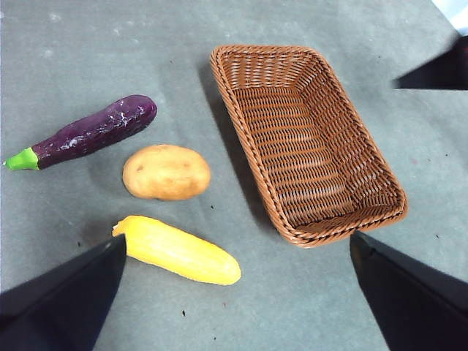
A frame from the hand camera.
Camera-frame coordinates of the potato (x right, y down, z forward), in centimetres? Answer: (-7.9, -0.4, 34.3)
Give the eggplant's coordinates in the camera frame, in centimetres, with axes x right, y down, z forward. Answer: (-13.0, -6.8, 38.3)
